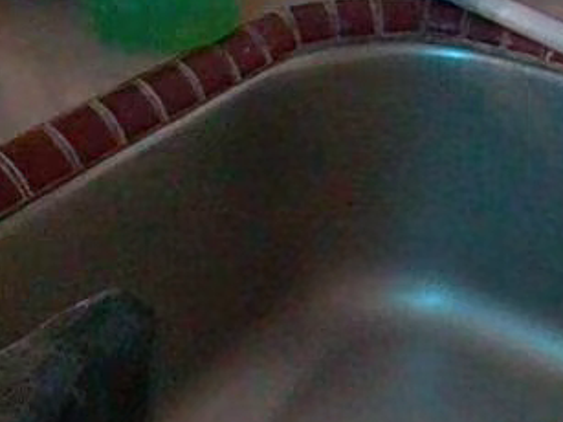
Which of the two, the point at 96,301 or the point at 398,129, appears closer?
the point at 96,301

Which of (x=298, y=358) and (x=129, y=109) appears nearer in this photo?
(x=129, y=109)

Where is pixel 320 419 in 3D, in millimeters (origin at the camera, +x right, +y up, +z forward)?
(18, -96, 333)

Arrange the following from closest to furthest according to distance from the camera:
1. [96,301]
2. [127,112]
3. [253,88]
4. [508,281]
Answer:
[96,301] < [127,112] < [253,88] < [508,281]

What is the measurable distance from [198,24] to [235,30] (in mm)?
19

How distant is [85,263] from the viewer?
257 millimetres

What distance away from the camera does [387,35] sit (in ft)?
1.06

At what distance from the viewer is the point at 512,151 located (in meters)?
0.31

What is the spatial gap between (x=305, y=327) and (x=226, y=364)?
45 millimetres

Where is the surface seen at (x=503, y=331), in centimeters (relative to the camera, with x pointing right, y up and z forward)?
(10.7, -5.7, 34.0)

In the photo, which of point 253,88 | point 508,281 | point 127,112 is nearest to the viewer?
point 127,112

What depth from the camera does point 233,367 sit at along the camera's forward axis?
0.34 metres

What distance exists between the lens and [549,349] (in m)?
0.33

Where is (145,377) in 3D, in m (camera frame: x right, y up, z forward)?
(-0.017, -0.021, 0.092)

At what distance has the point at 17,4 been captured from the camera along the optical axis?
1.070 feet

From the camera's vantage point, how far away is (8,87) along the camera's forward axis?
272 mm

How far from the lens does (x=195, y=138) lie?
283mm

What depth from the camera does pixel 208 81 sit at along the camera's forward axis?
287 millimetres

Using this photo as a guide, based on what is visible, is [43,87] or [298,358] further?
[298,358]

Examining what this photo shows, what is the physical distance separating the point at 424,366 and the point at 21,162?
204 mm

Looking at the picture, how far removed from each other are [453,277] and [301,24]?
13.7cm

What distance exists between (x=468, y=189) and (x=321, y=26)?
0.10m

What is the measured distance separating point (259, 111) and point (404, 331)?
132 mm
